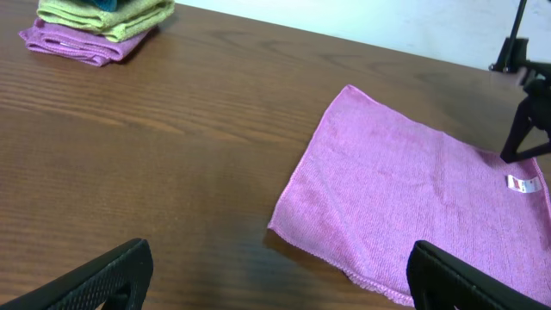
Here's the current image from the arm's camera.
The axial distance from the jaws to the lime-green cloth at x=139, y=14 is 362 mm.
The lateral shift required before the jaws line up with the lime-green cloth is 194 mm to the left.
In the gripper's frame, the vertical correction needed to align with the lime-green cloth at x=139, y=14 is 79 mm up.
